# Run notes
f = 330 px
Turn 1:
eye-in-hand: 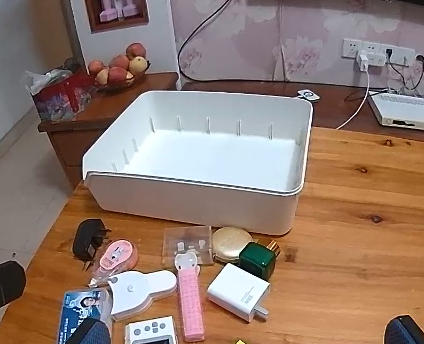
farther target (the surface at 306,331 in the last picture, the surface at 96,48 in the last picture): the surface at 96,48 in the last picture
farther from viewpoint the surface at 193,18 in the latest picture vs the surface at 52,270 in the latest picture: the surface at 193,18 in the latest picture
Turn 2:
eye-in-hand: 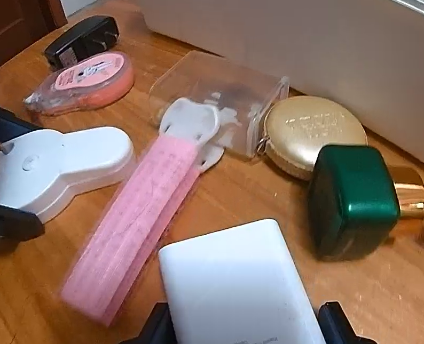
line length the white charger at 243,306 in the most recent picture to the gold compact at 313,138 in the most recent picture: 8.6 cm
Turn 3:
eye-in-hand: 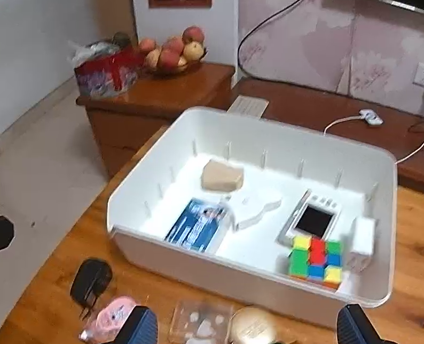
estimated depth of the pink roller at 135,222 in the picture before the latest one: 12.1 cm
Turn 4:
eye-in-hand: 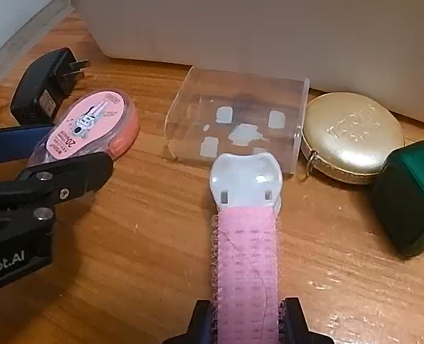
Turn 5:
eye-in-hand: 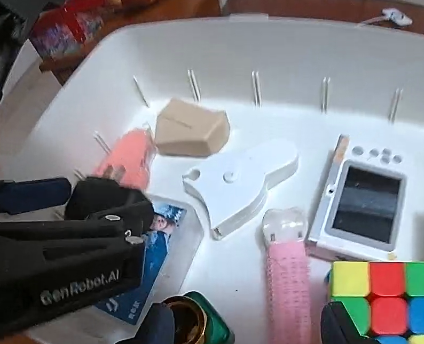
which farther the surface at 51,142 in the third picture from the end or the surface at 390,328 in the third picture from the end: the surface at 51,142 in the third picture from the end
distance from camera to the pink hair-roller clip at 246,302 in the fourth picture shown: 10.4 cm
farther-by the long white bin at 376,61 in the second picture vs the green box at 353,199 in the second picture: 3.0 cm
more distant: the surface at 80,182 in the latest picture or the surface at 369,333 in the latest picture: the surface at 80,182 in the latest picture
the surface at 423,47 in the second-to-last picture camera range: 12.2 cm
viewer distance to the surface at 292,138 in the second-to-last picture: 14.7 cm
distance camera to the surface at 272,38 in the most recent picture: 22.8 cm
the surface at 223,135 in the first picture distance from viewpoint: 60.0 cm
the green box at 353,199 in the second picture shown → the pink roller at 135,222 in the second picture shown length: 7.9 cm
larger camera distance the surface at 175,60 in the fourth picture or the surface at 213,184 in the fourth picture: the surface at 175,60 in the fourth picture
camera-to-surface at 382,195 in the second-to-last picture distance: 12.0 cm
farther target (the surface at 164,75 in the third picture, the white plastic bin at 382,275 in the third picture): the surface at 164,75 in the third picture
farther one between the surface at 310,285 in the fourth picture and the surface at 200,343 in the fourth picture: the surface at 310,285 in the fourth picture
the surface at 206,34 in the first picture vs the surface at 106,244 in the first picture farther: the surface at 206,34 in the first picture
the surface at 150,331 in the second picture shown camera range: 8.7 cm
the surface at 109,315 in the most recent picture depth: 17.3 cm
